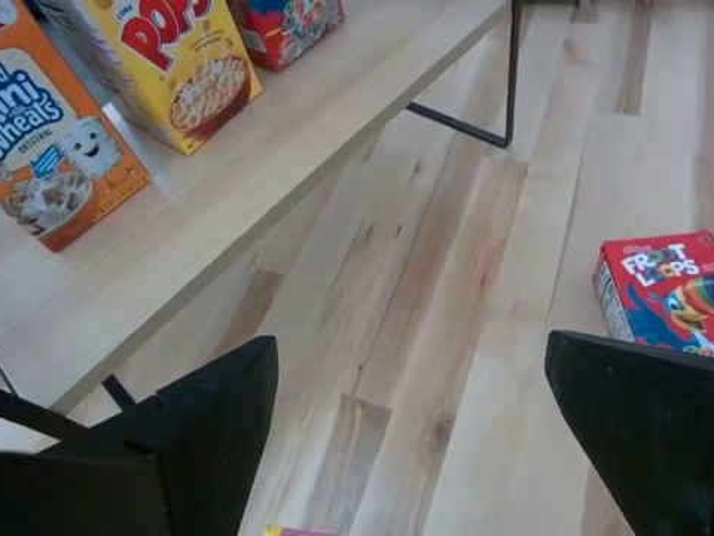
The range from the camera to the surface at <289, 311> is 0.41 m.
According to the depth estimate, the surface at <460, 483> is 0.31 m from the camera.
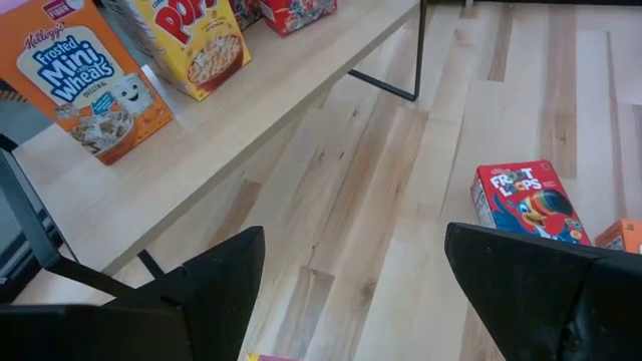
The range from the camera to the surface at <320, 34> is 0.34 m.
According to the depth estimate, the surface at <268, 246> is 0.38 m from the camera.
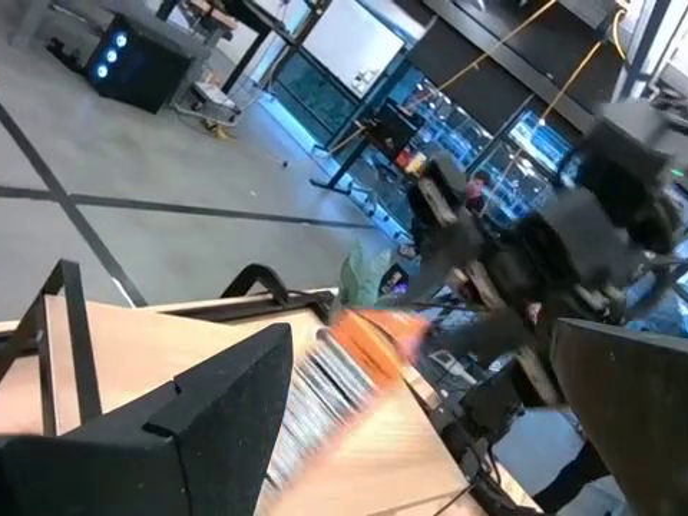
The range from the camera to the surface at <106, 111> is 3.07 m.
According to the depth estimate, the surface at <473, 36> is 4.34 m from the camera.
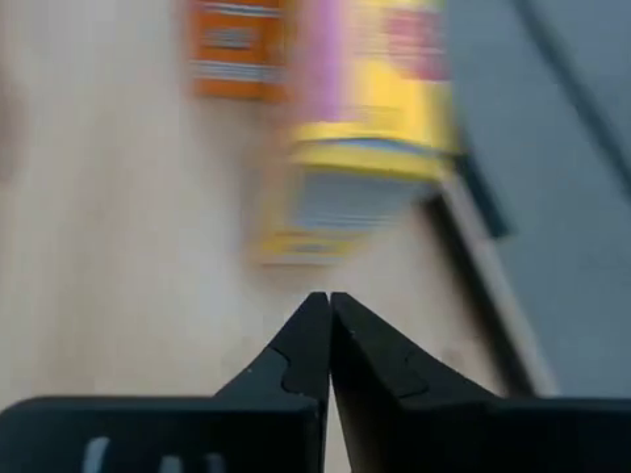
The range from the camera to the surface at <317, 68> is 0.11 m.
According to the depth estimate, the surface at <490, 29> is 1.66 m from the camera.
